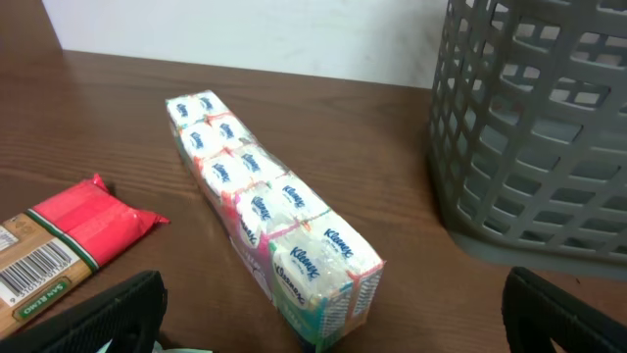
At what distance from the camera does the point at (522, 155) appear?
Approximately 20.4 cm.
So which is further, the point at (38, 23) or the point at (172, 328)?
The point at (38, 23) is further.
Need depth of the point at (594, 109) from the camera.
Looks like 16.3 cm.
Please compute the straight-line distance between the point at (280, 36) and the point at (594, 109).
It's about 49.6 cm.
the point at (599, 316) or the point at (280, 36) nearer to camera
The point at (599, 316), by the look of it.
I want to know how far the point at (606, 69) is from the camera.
About 14.9 cm from the camera.
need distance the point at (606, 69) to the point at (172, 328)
Looks like 29.5 cm.
